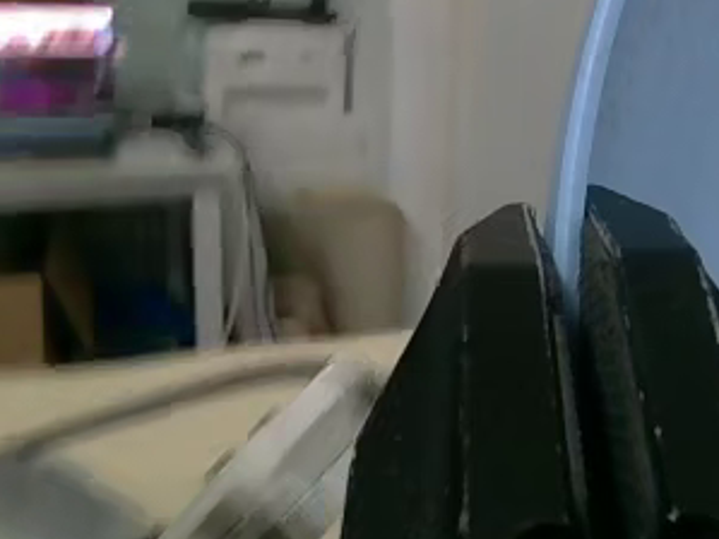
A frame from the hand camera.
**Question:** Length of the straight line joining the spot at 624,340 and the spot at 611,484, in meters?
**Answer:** 0.011 meters

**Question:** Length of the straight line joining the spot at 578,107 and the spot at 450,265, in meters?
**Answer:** 0.021 meters

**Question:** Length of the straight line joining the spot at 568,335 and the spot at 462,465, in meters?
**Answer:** 0.024 meters

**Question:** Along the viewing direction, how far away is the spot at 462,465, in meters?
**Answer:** 0.063 meters

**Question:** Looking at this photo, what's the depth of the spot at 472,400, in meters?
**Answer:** 0.066 meters

